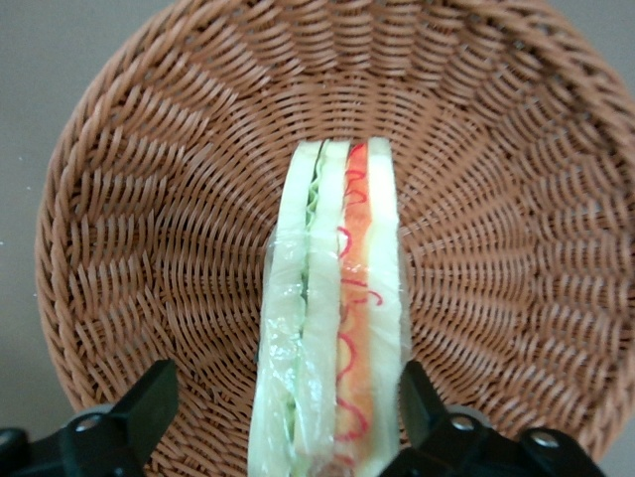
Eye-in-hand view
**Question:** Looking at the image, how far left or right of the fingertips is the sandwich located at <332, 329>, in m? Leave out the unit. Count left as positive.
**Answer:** -0.016

